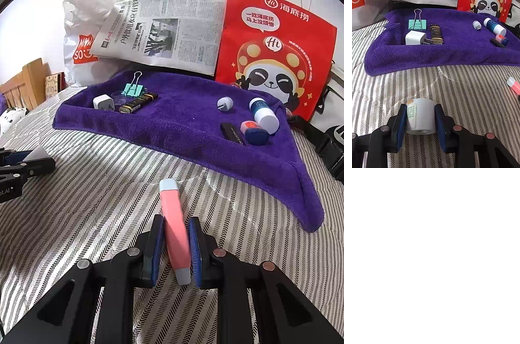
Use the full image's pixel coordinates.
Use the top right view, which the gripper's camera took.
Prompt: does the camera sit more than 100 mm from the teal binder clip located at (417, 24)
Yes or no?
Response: Yes

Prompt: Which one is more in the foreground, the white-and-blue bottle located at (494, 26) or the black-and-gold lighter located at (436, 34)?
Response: The black-and-gold lighter is closer.

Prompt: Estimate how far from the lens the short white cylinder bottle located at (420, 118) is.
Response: Its depth is about 96 mm.

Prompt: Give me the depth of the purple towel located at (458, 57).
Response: The camera is 163 mm from the purple towel located at (458, 57).

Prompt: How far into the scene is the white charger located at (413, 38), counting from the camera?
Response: Its depth is about 169 mm.

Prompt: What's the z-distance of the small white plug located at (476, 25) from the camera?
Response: Somewhere near 267 mm.

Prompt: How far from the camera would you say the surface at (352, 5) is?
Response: It's about 160 mm away.

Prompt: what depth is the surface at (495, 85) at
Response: Around 164 mm.

